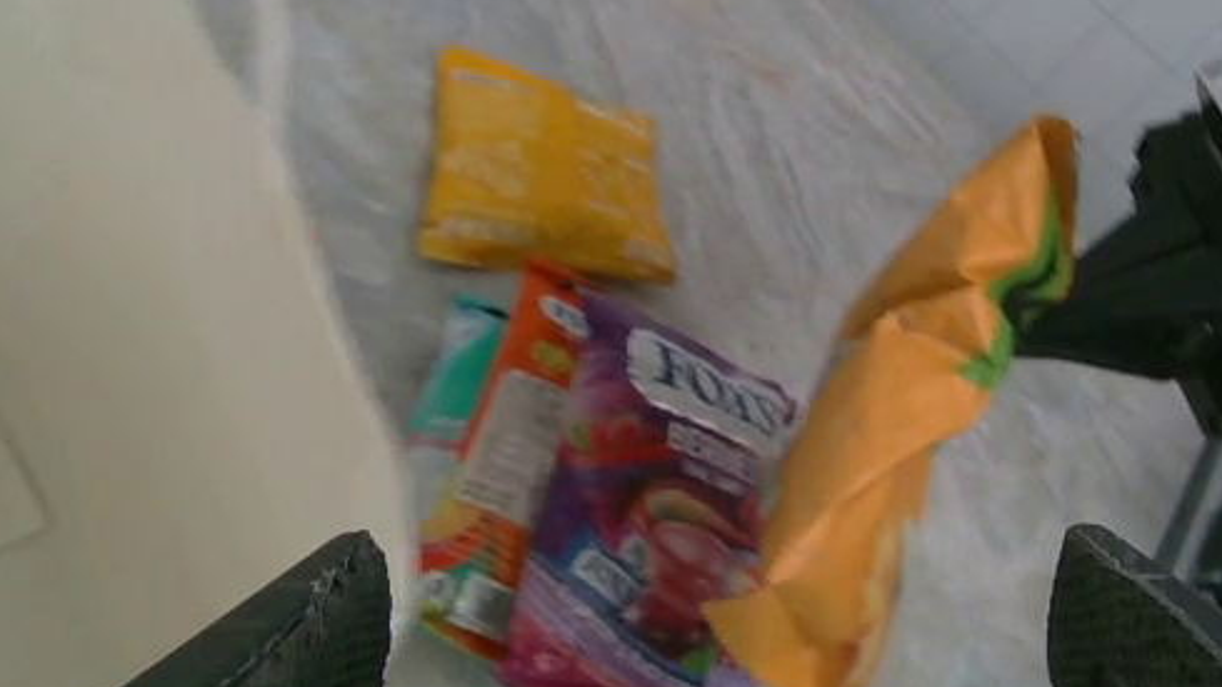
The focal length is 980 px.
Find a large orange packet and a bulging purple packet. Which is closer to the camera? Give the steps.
Large orange packet: pixel (923, 353), depth: about 25.5 cm
Bulging purple packet: pixel (645, 538), depth: about 35.5 cm
Compare the depths: 25.5 < 35.5
Answer: large orange packet
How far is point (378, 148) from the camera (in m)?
0.505
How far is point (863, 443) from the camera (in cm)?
23.8
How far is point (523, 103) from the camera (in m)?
0.542
